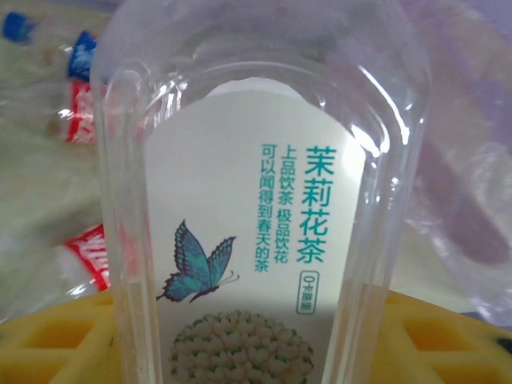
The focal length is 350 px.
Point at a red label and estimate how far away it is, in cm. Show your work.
Position in the image: (82, 129)
Edges: (80, 81), (80, 143)
Apparent size = 143 - 81 = 62 px
Actual size ≈ 6.1 cm
Depth = focal length * actual size / apparent size = 350 * 6.1 / 62 = 34.4 cm
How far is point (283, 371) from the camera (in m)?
0.060
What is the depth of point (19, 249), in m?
0.302
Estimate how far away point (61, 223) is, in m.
0.330
